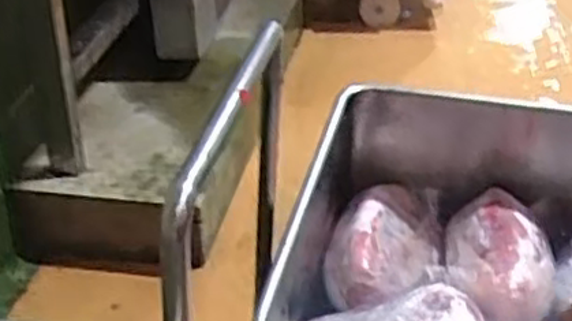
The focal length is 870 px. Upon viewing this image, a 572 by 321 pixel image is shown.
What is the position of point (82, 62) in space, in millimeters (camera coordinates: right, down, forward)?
(-465, -225, 2020)

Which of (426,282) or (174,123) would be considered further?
(174,123)

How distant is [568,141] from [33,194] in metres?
1.26

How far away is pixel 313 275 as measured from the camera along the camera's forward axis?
139.0 cm

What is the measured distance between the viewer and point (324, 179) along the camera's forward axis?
52.33 inches

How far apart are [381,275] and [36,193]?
41.16 inches

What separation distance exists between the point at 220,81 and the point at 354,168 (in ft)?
3.40

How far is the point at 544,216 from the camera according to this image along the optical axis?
1.54 metres

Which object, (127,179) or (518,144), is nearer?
(518,144)

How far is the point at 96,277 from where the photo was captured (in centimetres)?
206.1

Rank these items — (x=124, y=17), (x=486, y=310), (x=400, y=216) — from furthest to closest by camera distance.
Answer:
(x=124, y=17), (x=400, y=216), (x=486, y=310)

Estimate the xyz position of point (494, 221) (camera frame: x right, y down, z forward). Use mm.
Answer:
(347, 102, 1438)

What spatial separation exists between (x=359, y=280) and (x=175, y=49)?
1.45 metres

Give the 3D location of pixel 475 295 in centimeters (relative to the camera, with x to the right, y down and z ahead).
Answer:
(29.0, 20.7, 132.5)

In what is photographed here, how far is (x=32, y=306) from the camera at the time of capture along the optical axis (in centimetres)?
204.9

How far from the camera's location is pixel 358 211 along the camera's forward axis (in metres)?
1.52

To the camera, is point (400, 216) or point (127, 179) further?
point (127, 179)

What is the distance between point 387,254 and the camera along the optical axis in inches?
55.62

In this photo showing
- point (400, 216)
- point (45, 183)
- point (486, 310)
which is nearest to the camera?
point (486, 310)

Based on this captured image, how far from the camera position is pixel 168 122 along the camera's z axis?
252.0 cm

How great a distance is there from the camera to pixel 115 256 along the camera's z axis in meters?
2.24

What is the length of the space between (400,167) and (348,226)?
0.19m

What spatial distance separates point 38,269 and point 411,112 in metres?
1.03
